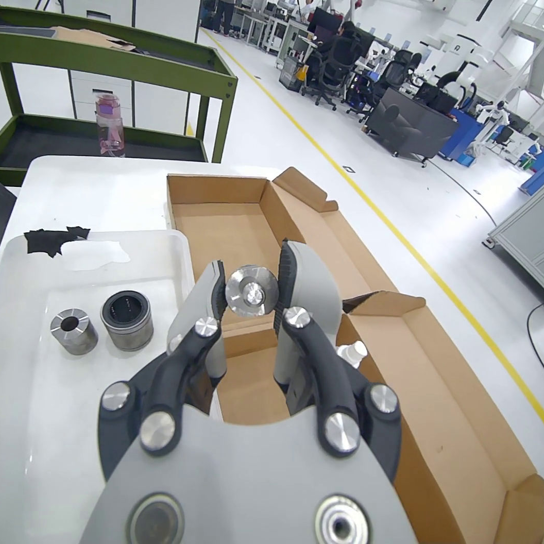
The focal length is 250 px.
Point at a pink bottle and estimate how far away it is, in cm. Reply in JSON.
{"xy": [107, 106], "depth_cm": 69.6}
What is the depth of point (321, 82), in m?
3.89
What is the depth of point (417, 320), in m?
0.48
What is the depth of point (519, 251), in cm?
213.5
